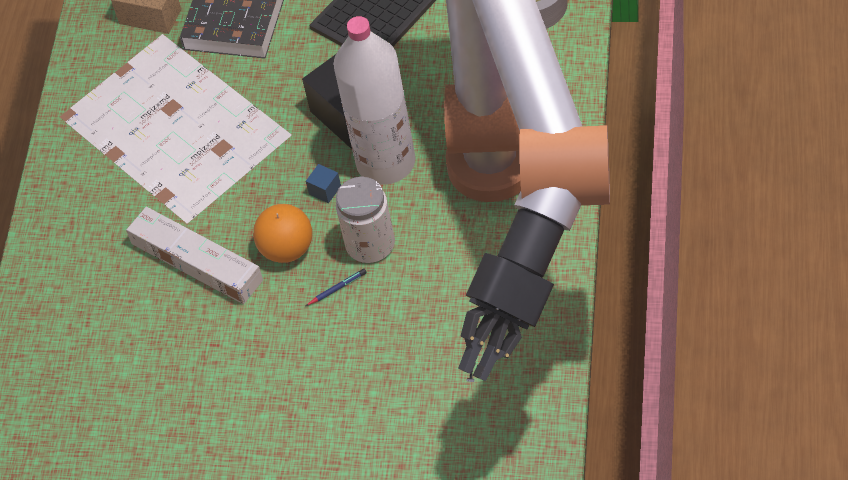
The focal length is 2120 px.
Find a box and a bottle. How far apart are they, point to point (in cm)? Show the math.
Box: at (195, 255), depth ≈ 299.7 cm
Bottle: at (374, 105), depth ≈ 292.1 cm
Difference across the image ≈ 32.9 cm
Depth difference = 299.7 − 292.1 = 7.6 cm
Straight-line distance = √(difference across the image² + depth difference²) = √(32.9² + 7.6²) = 33.8 cm
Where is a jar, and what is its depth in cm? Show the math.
Pixel: (364, 219)
Edge pixels: (340, 224), (389, 214)
Size in the image = √((389 − 340)² + (224 − 214)²) = 50 px
Physical size ≈ 6.9 cm
Distance = focal length × physical size / size in the image = 2120 × 6.9 / 50 = 292.6 cm
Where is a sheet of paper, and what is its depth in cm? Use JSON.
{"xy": [175, 127], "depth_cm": 317.6}
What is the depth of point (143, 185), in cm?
312.2
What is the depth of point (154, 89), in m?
3.220
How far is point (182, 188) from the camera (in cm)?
311.1
